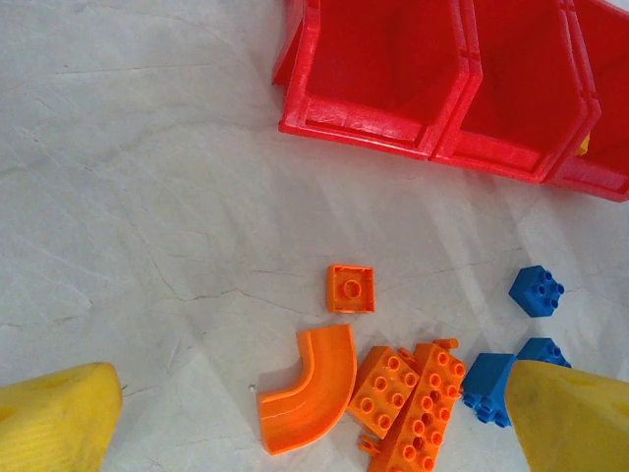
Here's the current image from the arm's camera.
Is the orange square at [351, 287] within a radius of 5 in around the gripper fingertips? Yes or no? no
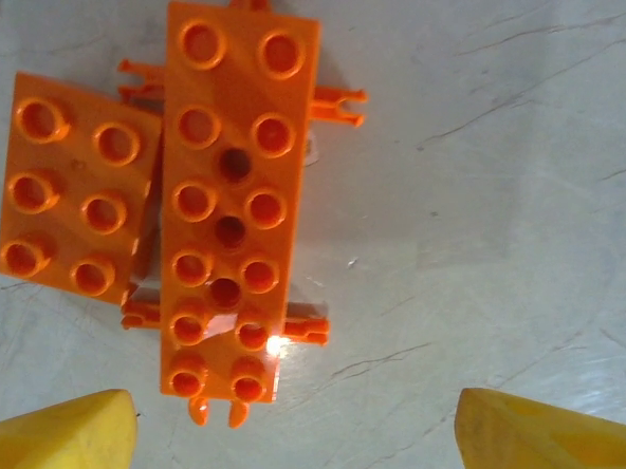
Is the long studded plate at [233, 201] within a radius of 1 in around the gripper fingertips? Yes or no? no
